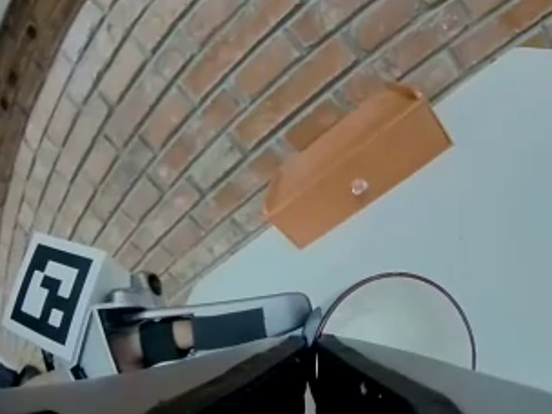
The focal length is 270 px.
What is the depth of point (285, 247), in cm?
42.0
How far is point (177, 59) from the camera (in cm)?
38.2
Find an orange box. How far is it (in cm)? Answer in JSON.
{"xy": [380, 144], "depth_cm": 30.0}
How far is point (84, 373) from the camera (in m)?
0.107
